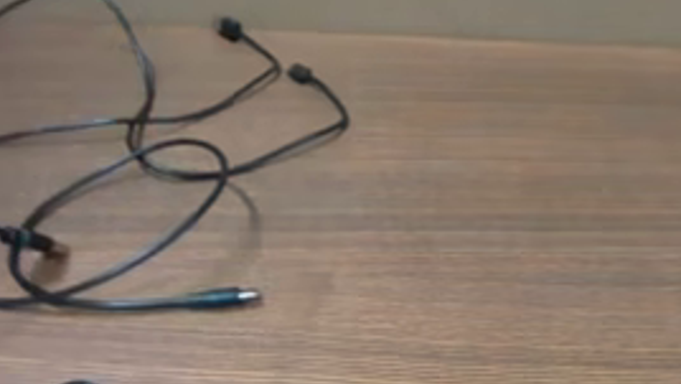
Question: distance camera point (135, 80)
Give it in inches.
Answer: 23

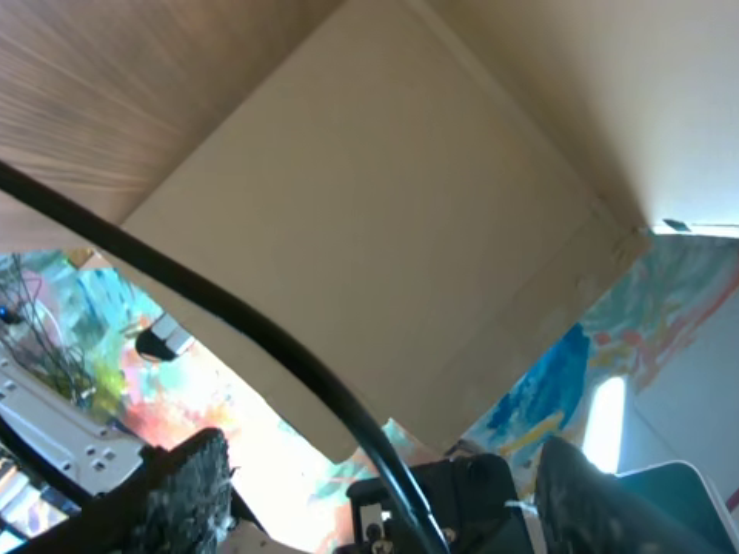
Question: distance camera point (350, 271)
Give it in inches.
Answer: 39

